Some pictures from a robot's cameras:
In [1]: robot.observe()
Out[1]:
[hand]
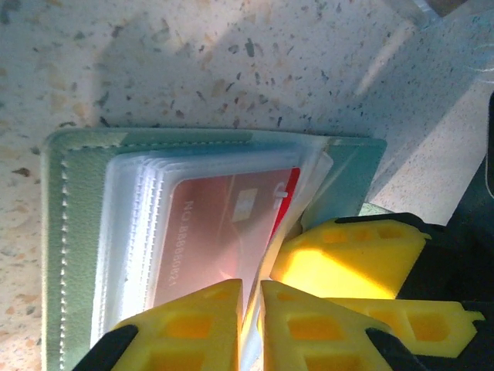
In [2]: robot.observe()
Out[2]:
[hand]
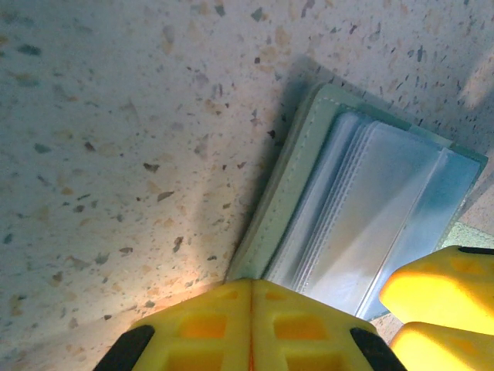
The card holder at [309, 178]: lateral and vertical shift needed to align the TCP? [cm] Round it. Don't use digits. Two centimetres right, four centimetres up
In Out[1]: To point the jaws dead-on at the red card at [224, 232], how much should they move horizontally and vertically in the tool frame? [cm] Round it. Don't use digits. One centimetre left, two centimetres up
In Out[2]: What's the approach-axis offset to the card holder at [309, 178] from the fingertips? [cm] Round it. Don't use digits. One centimetre
